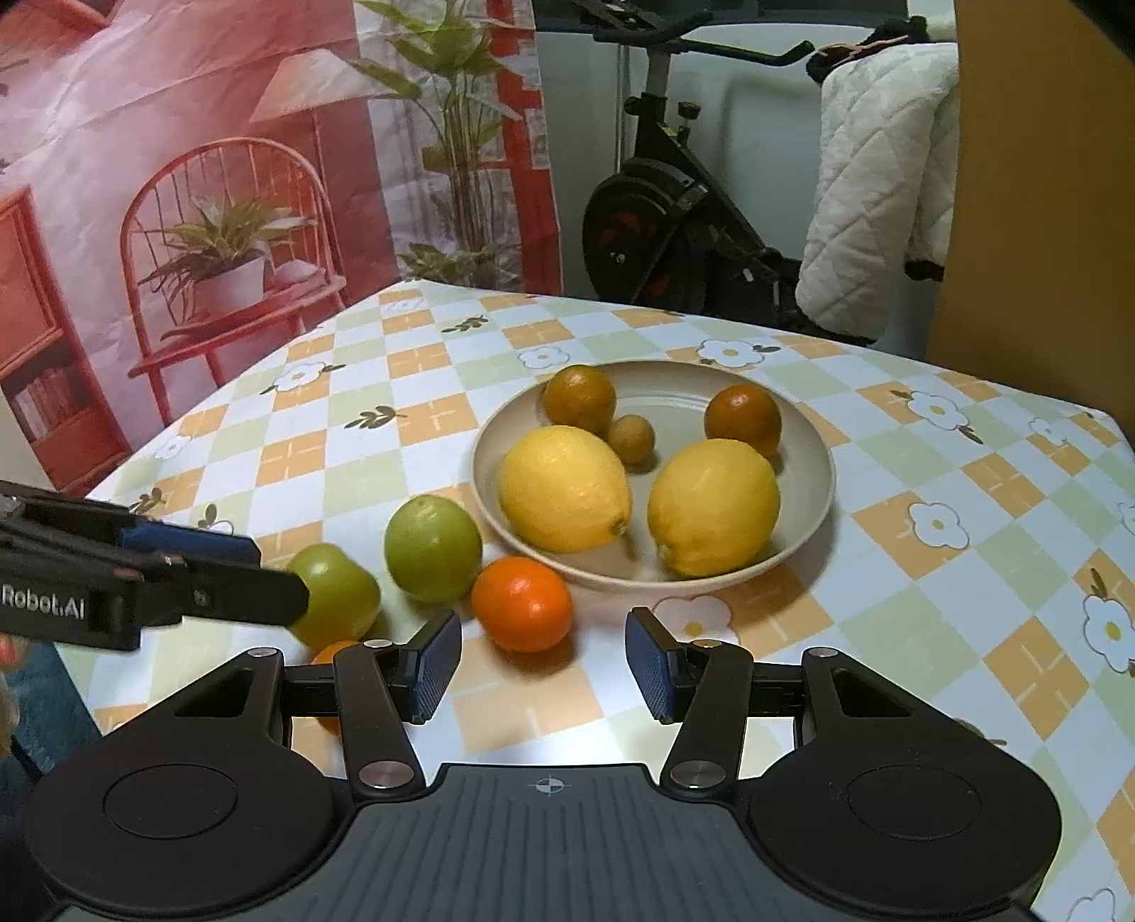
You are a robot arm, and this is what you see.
| true width of the small bright orange (millimeters) | 38 |
| the round beige plate depth (from camera) (millimeters) | 240 |
| the small bright orange distance from lens (millimeters) | 203 |
| the round beige plate at (x=823, y=490) → the small bright orange at (x=522, y=603) length (millimeters) | 159 |
